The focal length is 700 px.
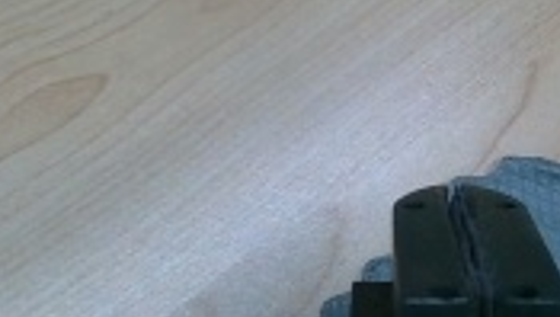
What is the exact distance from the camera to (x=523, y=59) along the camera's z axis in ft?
0.56

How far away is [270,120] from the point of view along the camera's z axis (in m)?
0.16

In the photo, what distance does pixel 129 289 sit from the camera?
0.14 metres

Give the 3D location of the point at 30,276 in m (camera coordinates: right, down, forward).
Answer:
(-0.048, 0.024, 0.143)

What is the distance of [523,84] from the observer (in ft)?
0.54

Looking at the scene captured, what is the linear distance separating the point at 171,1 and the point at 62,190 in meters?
0.05

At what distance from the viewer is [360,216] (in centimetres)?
14.9

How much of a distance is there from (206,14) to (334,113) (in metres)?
0.04

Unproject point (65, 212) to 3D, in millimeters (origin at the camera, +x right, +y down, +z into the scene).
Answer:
(-43, 11, 149)

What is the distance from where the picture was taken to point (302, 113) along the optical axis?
0.16 metres

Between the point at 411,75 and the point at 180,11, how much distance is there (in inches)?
2.25

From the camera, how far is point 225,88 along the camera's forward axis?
0.16 m

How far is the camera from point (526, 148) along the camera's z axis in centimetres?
15.7

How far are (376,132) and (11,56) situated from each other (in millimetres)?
83

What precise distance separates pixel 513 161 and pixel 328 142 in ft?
0.14

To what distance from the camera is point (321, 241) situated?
146 mm

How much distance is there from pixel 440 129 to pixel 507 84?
0.073ft

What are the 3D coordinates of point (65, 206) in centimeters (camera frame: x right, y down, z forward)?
(-4.3, 1.0, 15.0)
